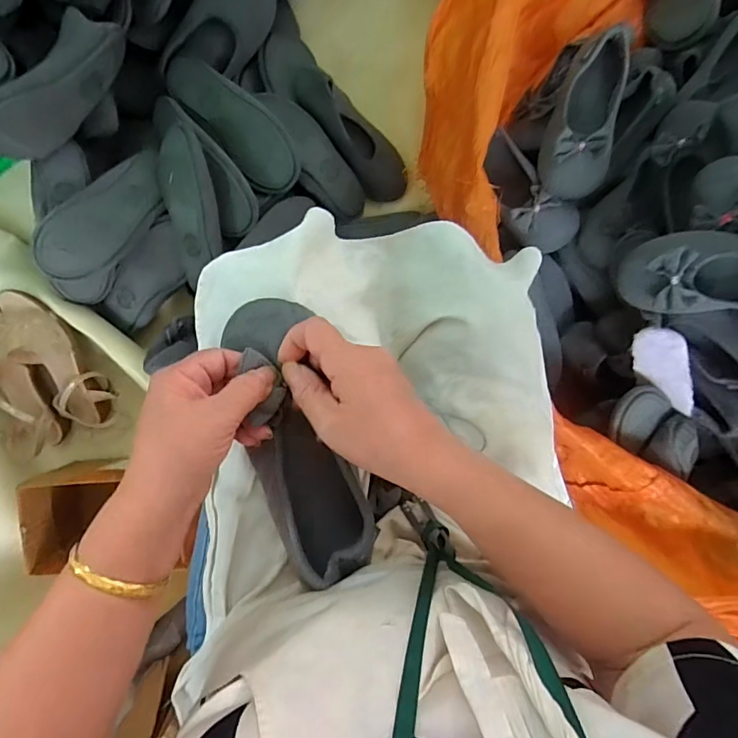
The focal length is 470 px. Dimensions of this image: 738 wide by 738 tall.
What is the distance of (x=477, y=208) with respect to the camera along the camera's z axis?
65.8 cm

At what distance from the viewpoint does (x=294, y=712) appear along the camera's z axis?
224 millimetres

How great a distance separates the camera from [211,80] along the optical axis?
2.266 ft

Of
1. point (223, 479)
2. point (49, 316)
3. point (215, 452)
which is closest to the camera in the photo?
point (215, 452)

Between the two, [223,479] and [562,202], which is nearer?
[223,479]

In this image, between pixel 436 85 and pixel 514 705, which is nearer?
pixel 514 705

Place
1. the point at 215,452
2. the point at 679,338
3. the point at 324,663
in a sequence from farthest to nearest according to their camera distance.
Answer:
the point at 679,338 > the point at 215,452 > the point at 324,663

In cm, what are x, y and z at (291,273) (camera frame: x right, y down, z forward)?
(-6.3, -7.9, 38.7)

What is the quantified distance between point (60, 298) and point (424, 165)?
60.1 centimetres

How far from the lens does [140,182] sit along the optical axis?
0.69 meters

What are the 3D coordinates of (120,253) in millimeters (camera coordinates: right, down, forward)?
(-371, -173, 699)

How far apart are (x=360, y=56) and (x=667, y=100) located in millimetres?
510

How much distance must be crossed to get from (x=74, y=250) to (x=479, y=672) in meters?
0.71

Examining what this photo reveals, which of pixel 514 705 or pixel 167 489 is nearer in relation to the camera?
pixel 514 705

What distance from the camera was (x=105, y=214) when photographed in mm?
678

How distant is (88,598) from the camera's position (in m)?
0.27

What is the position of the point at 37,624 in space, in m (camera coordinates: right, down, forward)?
(-0.185, 0.143, 0.263)

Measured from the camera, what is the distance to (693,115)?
0.64 meters

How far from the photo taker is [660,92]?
2.325ft

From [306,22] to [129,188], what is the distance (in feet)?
1.61

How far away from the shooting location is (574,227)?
729mm

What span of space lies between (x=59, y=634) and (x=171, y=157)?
612mm

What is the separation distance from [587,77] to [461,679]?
0.80 m
